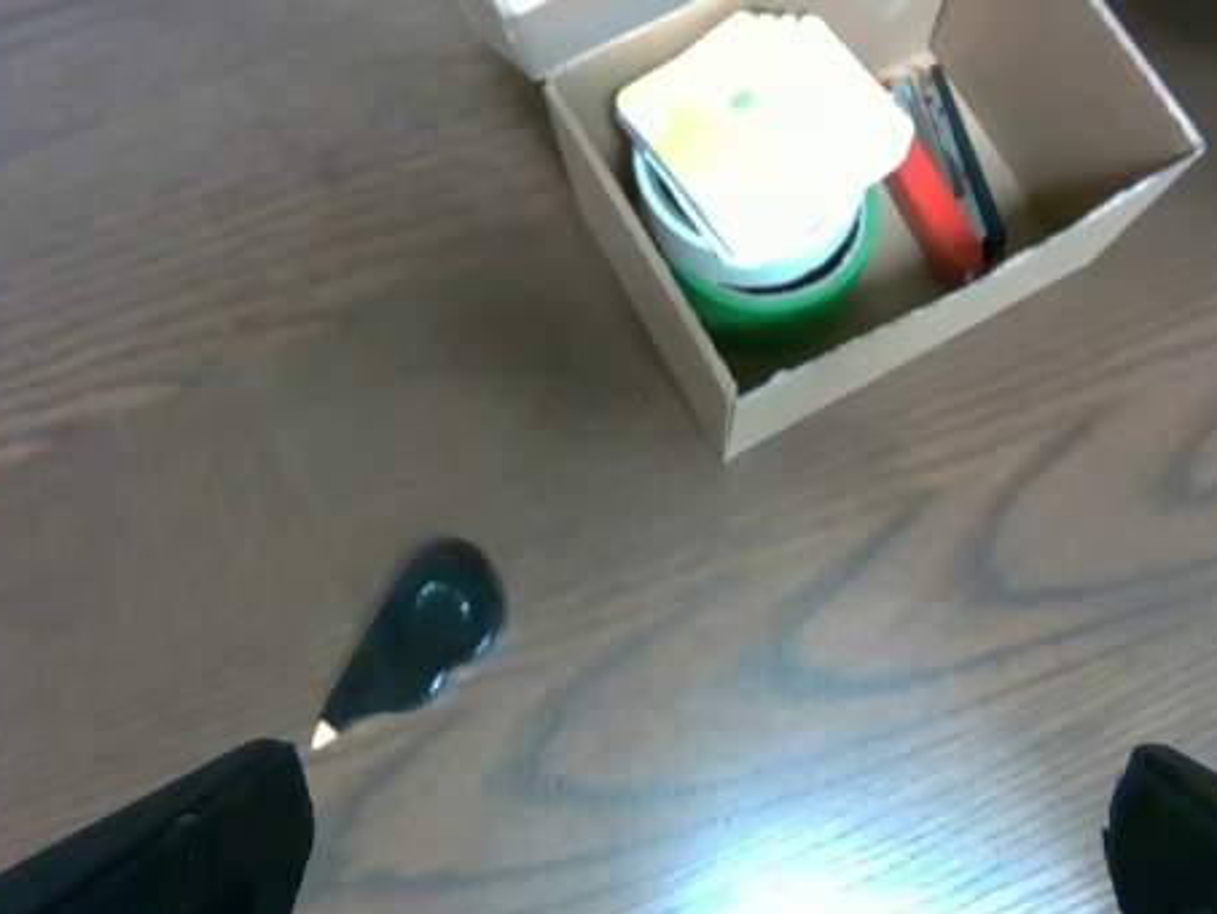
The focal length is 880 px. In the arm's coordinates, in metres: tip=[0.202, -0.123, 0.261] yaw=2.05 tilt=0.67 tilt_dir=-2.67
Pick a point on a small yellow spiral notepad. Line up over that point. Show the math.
Small yellow spiral notepad: at (769, 130)
Spot straight below the gripper: (689, 705)
Gap right in the picture ≈ 0.025 m
Gap up in the picture ≈ 0.199 m
Picture right, in the arm's axes = (cos(yaw), sin(yaw)) = (cos(2.05), sin(2.05)) = (-0.461, 0.887)
Picture up, in the arm's axes = (-sin(yaw), cos(yaw)) = (-0.887, -0.461)
Move = gap right × picture right + gap up × picture up = 0.025 × (-0.461, 0.887) + 0.199 × (-0.887, -0.461) = (-0.188, -0.070) m
Goal = tip + move = (0.202, -0.123) + (-0.188, -0.070) = (0.014, -0.193) m
Length of the move = √((-0.188)² + (-0.070)²) = 0.201 m
Lined up before moving (within 0.02 m)? 0.201 ≥ 0.02, so no
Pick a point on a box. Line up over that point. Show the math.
Box: at (1086, 138)
Spot straight below the gripper: (689, 705)
Gap right in the picture ≈ 0.155 m
Gap up in the picture ≈ 0.223 m
Picture right, in the arm's axes = (cos(yaw), sin(yaw)) = (cos(2.05), sin(2.05)) = (-0.461, 0.887)
Picture up, in the arm's axes = (-sin(yaw), cos(yaw)) = (-0.887, -0.461)
Move = gap right × picture right + gap up × picture up = 0.155 × (-0.461, 0.887) + 0.223 × (-0.887, -0.461) = (-0.269, 0.035) m
Goal = tip + move = (0.202, -0.123) + (-0.269, 0.035) = (-0.067, -0.088) m
Length of the move = √((-0.269)² + 0.035²) = 0.271 m
Lined up before moving (within 0.02 m)? 0.271 ≥ 0.02, so no
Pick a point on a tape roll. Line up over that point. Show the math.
Tape roll: at (675, 232)
Spot straight below the gripper: (689, 705)
Gap right in the picture ≈ -0.007 m
Gap up in the picture ≈ 0.164 m
Picture right, in the arm's axes = (cos(yaw), sin(yaw)) = (cos(2.05), sin(2.05)) = (-0.461, 0.887)
Picture up, in the arm's axes = (-sin(yaw), cos(yaw)) = (-0.887, -0.461)
Move = gap right × picture right + gap up × picture up = -0.007 × (-0.461, 0.887) + 0.164 × (-0.887, -0.461) = (-0.142, -0.082) m
Goal = tip + move = (0.202, -0.123) + (-0.142, -0.082) = (0.060, -0.205) m
Length of the move = √((-0.142)² + (-0.082)²) = 0.164 m
Lined up before moving (within 0.02 m)? 0.164 ≥ 0.02, so no
